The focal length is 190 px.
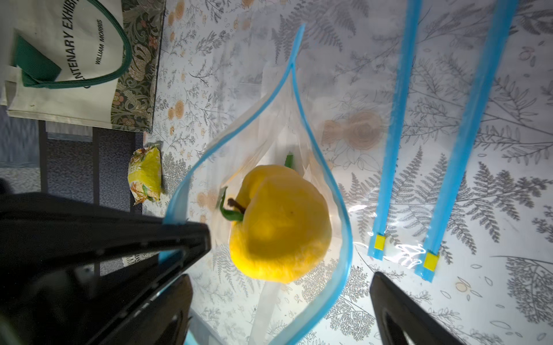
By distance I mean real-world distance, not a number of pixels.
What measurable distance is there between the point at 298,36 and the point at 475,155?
0.23 m

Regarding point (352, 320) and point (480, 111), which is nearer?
point (480, 111)

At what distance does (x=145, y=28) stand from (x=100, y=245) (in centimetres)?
55.8

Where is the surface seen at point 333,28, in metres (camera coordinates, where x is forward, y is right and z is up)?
(0.231, 0.065, 0.163)

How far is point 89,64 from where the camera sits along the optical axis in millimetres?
384

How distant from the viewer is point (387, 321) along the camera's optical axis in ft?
0.28

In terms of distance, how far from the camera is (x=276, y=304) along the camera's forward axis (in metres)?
0.29

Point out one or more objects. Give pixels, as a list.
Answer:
- yellow peach [281, 226]

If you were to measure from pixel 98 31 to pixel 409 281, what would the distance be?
631mm

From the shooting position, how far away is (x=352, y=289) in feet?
0.74

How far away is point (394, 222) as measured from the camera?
0.652 ft

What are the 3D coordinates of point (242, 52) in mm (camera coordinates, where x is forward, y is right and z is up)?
(321, -60, 188)

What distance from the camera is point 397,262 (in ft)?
0.65

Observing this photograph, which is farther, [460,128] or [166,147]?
[166,147]

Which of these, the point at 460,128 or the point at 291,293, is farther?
the point at 291,293

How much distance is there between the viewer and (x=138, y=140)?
1.945ft

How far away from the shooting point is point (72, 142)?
0.50 metres

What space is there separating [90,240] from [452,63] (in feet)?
0.90
